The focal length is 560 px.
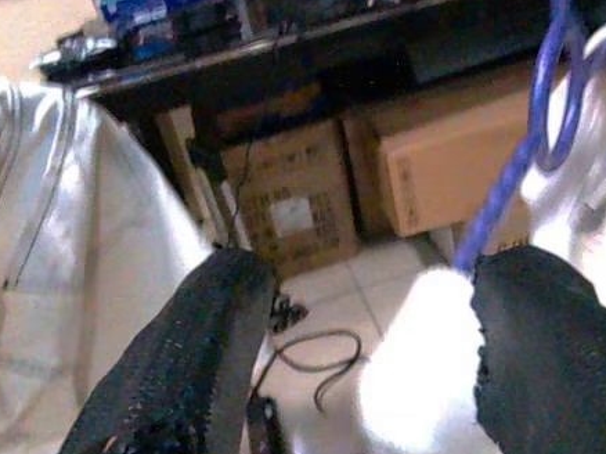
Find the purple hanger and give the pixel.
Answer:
[525,150]

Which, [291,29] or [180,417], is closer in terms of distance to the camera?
[180,417]

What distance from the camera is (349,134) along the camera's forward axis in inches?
52.08

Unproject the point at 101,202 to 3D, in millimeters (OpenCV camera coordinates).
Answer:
(-189, -23, 529)

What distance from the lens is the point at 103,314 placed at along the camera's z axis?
56.6cm

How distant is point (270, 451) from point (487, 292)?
1.028 m

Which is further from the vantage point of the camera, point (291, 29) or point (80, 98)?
point (291, 29)

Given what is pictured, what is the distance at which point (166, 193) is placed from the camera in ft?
1.873

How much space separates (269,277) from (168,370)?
0.118ft

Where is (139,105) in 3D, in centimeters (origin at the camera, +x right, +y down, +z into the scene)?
(-26.7, -19.8, 90.9)

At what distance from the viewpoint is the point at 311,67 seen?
0.919 metres

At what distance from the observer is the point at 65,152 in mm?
494

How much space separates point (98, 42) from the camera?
39.25 inches

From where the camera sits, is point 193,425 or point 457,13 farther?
point 457,13

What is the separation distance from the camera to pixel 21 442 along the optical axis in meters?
0.558

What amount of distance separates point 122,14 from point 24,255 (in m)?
0.886

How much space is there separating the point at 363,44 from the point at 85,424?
91.7 centimetres

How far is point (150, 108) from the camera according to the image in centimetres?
91.7
